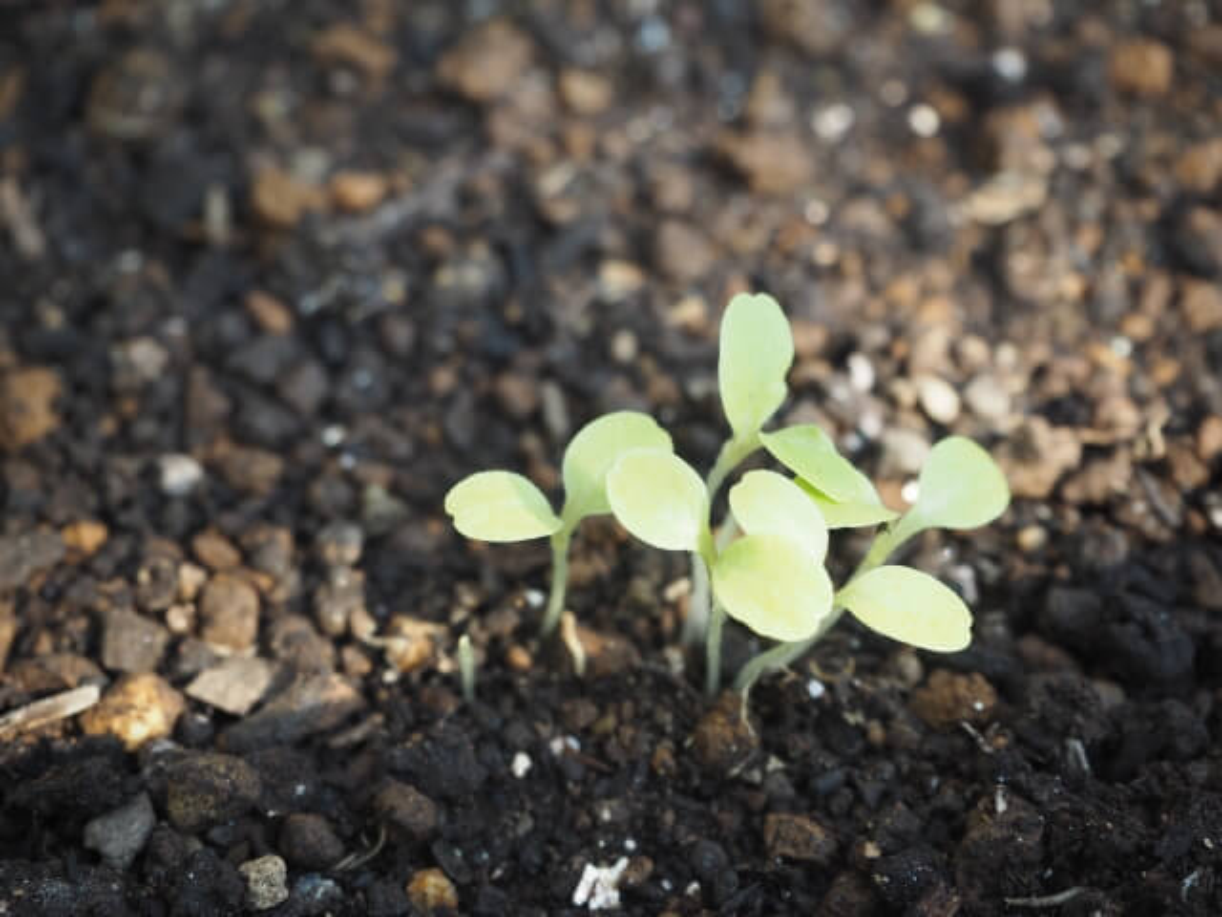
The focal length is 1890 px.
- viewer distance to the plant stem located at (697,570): 13 centimetres
